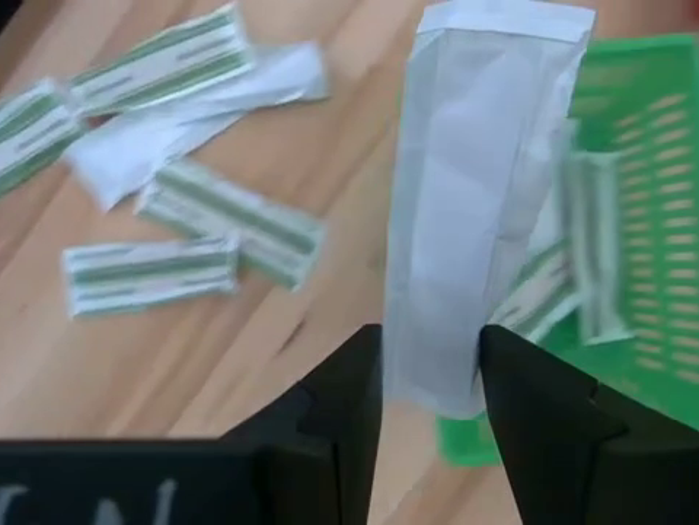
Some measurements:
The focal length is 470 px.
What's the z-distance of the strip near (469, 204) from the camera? 96 mm
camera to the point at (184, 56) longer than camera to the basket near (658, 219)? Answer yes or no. yes
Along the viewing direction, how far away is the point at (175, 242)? 234 mm
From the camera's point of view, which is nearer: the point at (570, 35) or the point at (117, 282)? the point at (570, 35)
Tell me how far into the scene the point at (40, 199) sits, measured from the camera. 239 mm
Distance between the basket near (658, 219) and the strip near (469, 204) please 141 mm
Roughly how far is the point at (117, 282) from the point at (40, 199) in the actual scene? 54 mm
